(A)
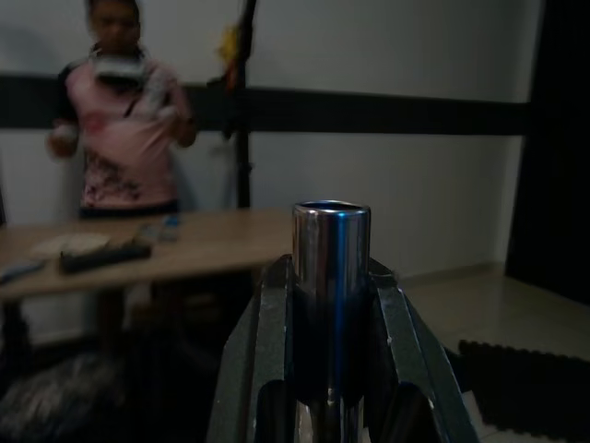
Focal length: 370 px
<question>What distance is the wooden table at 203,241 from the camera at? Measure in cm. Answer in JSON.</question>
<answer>{"estimate_cm": 92.0}</answer>
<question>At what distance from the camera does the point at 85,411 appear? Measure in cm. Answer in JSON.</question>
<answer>{"estimate_cm": 108.2}</answer>
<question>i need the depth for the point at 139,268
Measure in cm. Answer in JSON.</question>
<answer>{"estimate_cm": 75.4}</answer>
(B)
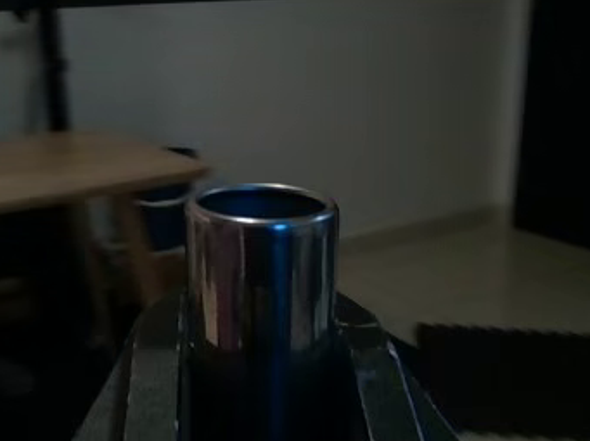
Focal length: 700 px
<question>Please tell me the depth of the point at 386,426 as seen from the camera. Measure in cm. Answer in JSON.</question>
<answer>{"estimate_cm": 7.4}</answer>
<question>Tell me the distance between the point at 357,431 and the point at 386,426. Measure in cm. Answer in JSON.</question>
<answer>{"estimate_cm": 0.4}</answer>
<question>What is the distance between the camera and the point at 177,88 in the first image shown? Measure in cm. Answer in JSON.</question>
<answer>{"estimate_cm": 118.3}</answer>
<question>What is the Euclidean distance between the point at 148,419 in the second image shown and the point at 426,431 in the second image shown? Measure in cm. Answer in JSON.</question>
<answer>{"estimate_cm": 2.9}</answer>
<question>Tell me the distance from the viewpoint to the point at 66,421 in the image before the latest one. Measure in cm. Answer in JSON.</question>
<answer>{"estimate_cm": 105.1}</answer>
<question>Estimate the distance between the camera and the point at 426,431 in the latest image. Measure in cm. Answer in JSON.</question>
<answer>{"estimate_cm": 7.4}</answer>
